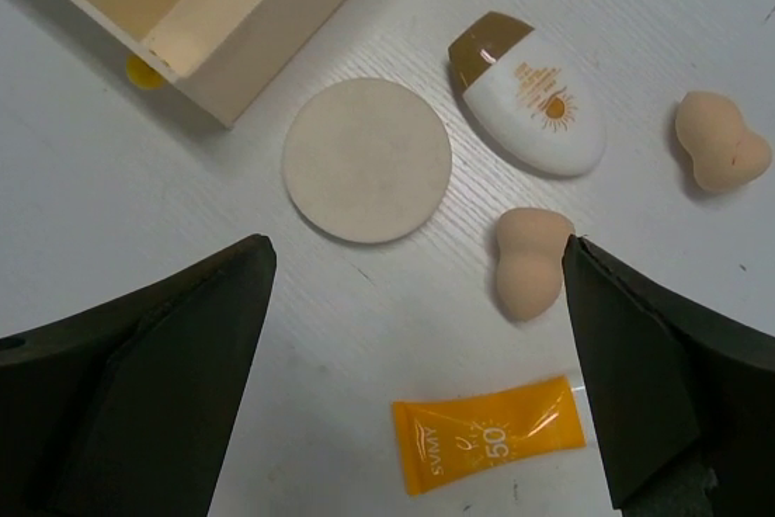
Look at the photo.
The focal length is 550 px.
For alignment with the brown cap, the direction of travel is right.
The TCP must translate sideways to align with the orange tube, by 1.3 cm to the right.
The remaining forward travel before the fingers are even with the brown cap is 16.7 cm.
